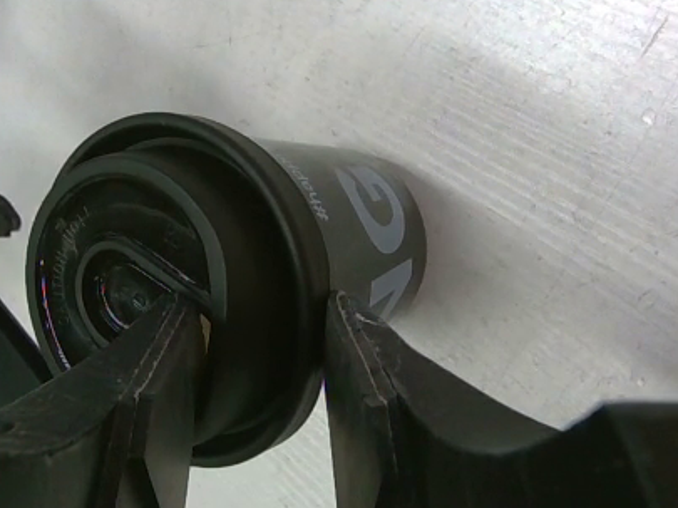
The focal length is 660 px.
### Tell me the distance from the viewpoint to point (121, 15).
29.0 cm.

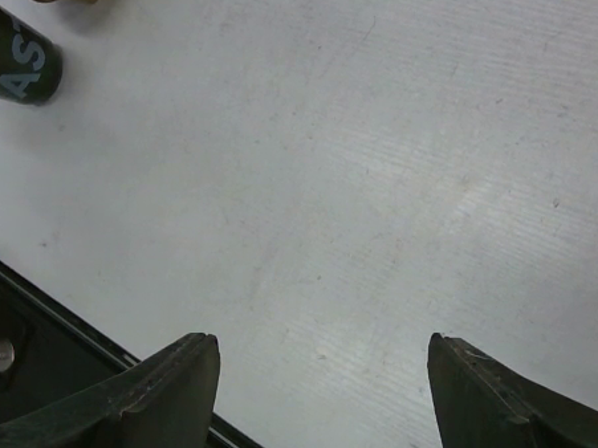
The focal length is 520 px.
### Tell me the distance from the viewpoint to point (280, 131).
38.0 cm.

